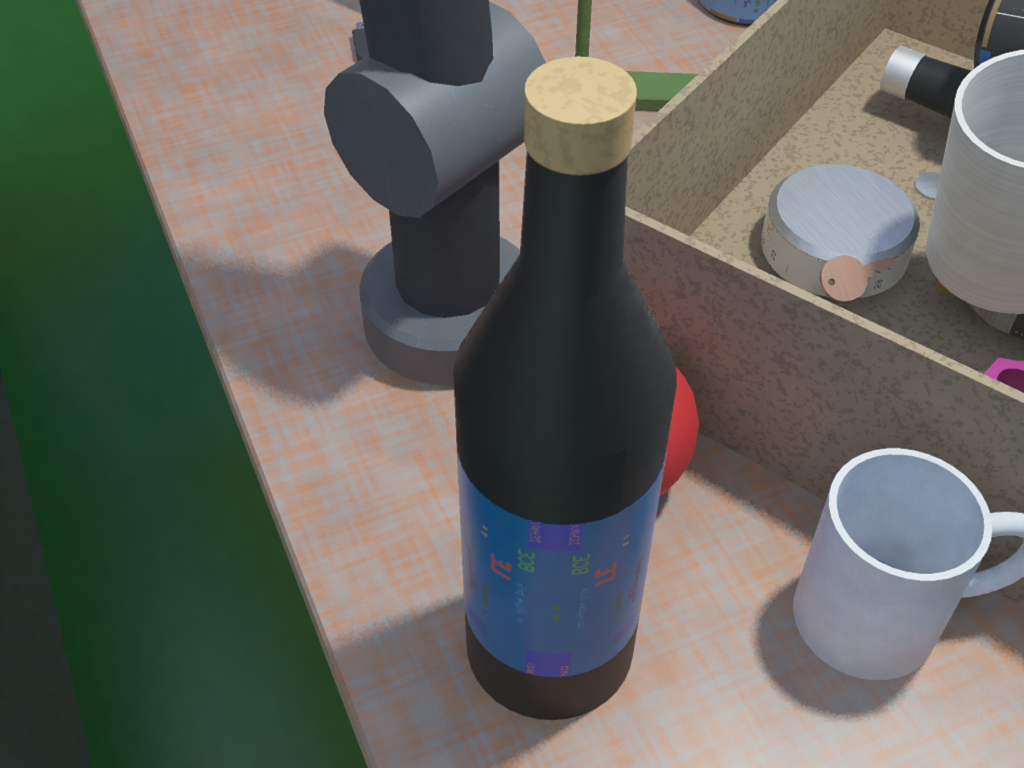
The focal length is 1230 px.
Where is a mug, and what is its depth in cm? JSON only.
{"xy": [903, 533], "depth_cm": 56.0}
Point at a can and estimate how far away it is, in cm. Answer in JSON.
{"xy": [838, 225], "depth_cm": 68.5}
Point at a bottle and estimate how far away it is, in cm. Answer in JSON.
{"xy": [562, 416], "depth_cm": 38.5}
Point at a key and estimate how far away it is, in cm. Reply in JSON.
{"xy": [850, 276], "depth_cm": 66.6}
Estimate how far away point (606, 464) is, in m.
0.40
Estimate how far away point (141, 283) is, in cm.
185.6
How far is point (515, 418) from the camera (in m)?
0.39
